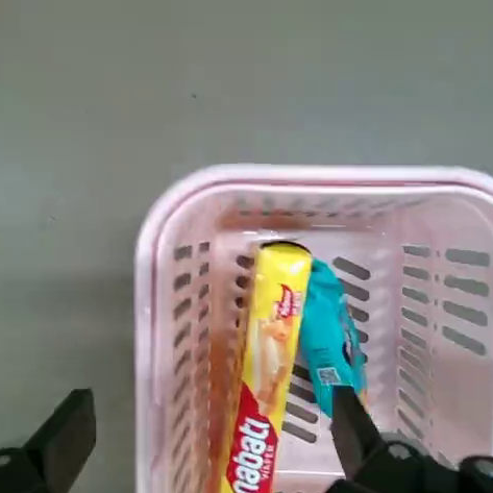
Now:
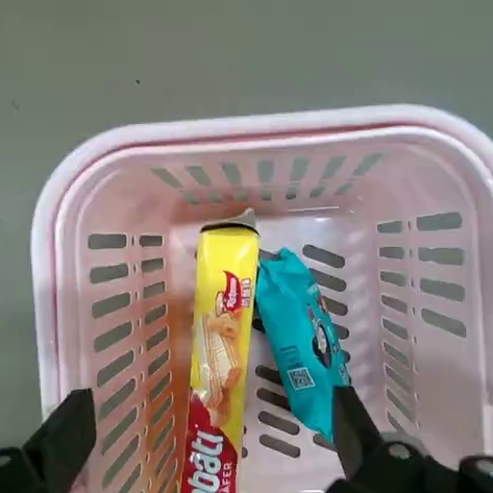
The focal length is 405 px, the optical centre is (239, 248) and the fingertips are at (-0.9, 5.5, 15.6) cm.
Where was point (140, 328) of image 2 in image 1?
[195, 328]
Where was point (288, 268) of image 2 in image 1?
[322, 278]
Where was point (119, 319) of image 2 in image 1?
[186, 320]
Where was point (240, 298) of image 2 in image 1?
[292, 308]
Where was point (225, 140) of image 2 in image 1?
[303, 184]
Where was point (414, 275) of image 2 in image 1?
[437, 297]
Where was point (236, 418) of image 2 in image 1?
[280, 408]
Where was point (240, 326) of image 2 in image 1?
[291, 332]
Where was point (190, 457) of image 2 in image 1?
[237, 439]
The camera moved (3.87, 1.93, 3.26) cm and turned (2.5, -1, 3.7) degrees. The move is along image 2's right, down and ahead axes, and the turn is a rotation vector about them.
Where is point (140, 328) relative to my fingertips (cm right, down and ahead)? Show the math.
Match in image 1: (195, 328)
Lens distortion: small
With the camera's turn undone = (195, 328) rotated by (-2.5, 1, -3.7) degrees = (208, 349)
Parallax in x = 208 - 140 = 68 px
Pixels from centre = 208 - 239 = -31 px
Depth = (focal length × move right - pixels from centre × move ahead) / parallax = (405 × 3.87 - (-31) × 3.26) / 68 = (1567.35 - (-101.06)) / 68 = 1668.41 / 68 = 24.5 cm
Right of the camera = (x - centre x) × depth / focal length = (140 - 239) × 24.5 / 405 = -6.0 cm
Down from the camera = (y - centre y) × depth / focal length = (328 - 248) × 24.5 / 405 = 4.8 cm
From the fingertips = (right, down, depth) - fingertips = (-6.0, 4.8, 24.5) - (-0.9, 5.5, 15.6) = (-5.1, -0.7, 8.9) cm
Between the fingers? no
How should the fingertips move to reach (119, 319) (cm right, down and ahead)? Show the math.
Match in image 1: (186, 320)
Lens distortion: small
With the camera's turn undone = (186, 320) rotated by (-2.5, 1, -3.7) degrees = (198, 341)
Parallax in x = 198 - 119 = 79 px
Pixels from centre = 198 - 239 = -41 px
Depth = (focal length × move right - pixels from centre × move ahead) / parallax = (405 × 3.87 - (-41) × 3.26) / 79 = (1567.35 - (-133.66)) / 79 = 1701.01 / 79 = 21.5 cm
Right of the camera = (x - centre x) × depth / focal length = (119 - 239) × 21.5 / 405 = -6.4 cm
Down from the camera = (y - centre y) × depth / focal length = (319 - 248) × 21.5 / 405 = 3.8 cm
From the fingertips = (right, down, depth) - fingertips = (-6.4, 3.8, 21.5) - (-0.9, 5.5, 15.6) = (-5.5, -1.7, 5.9) cm
Between the fingers? no
